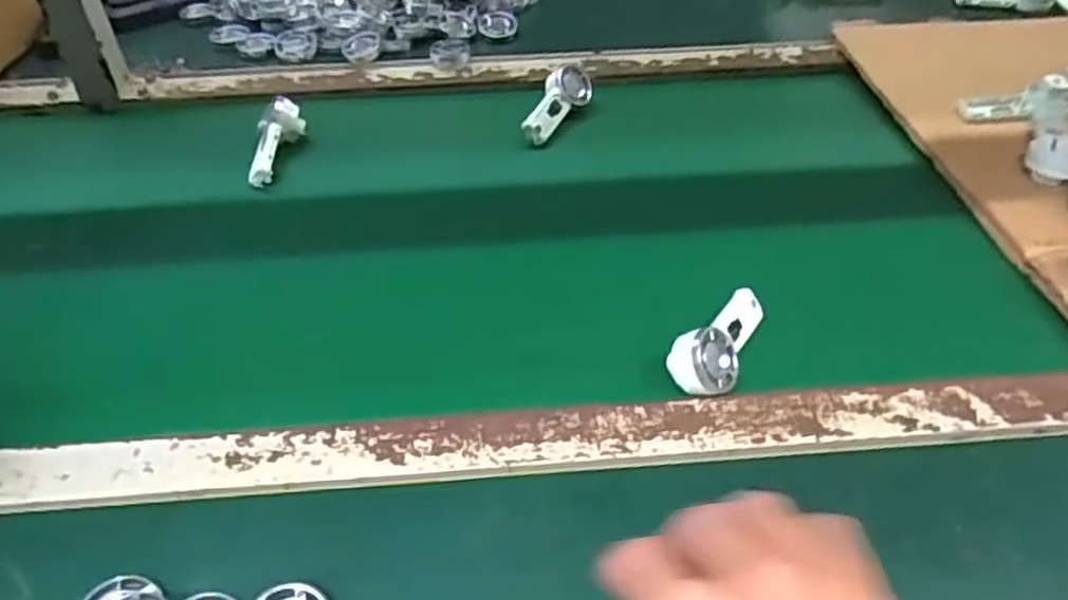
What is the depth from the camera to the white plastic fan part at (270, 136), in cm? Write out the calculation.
Edge pixels: (299, 106), (247, 182)
Real size parallel to the image plane ~ 7.7 cm
Size in pixels = sqrt((299 - 247)**2 + (182 - 106)**2) = 92 px
Focal length ~ 810 px
Distance = focal length * real size / size in pixels = 810 * 7.7 / 92 = 67.8 cm
